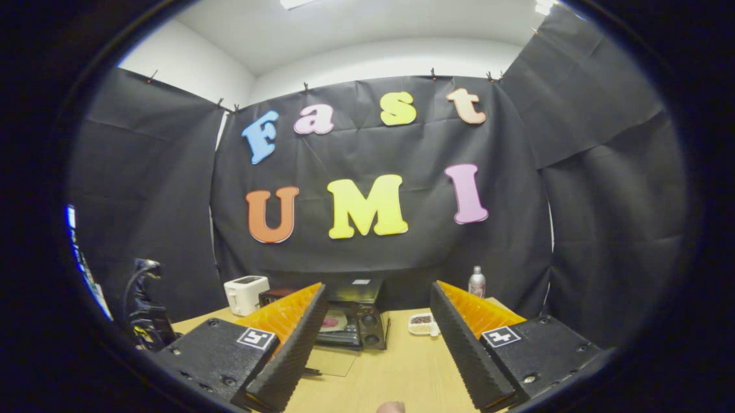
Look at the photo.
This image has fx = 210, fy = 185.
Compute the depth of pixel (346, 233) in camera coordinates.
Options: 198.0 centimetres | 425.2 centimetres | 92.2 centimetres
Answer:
92.2 centimetres
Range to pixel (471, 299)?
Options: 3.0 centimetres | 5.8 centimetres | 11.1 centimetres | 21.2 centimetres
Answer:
11.1 centimetres
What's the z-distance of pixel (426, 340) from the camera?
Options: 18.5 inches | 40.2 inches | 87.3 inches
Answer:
18.5 inches
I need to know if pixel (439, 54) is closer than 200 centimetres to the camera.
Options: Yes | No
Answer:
Yes
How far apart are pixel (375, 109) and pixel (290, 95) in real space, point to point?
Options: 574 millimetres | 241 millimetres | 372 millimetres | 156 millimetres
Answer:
574 millimetres
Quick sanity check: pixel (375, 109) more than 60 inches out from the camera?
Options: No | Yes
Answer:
No
